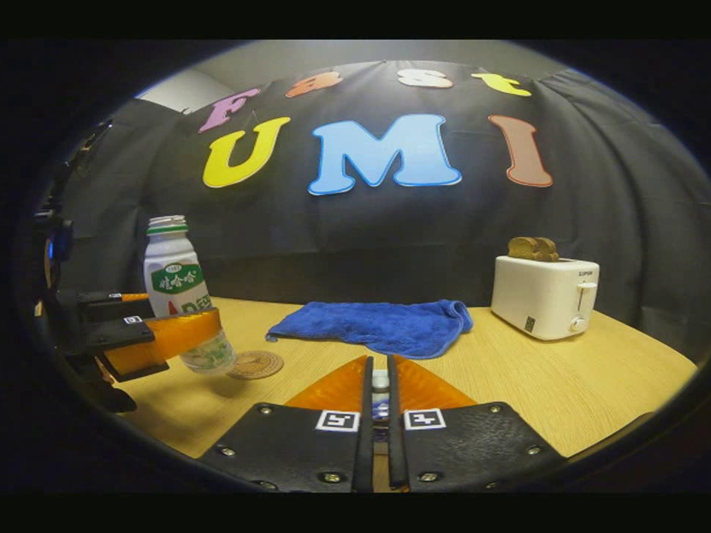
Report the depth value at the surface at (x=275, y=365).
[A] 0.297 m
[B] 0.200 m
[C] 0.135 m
A
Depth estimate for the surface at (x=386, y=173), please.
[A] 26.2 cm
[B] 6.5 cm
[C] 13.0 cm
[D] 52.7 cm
D
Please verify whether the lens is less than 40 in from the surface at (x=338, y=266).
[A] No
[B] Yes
B
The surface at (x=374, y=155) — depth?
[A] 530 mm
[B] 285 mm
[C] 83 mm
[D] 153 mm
A
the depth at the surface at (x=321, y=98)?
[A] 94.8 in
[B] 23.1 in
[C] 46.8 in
B
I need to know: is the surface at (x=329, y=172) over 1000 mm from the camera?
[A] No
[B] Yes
A
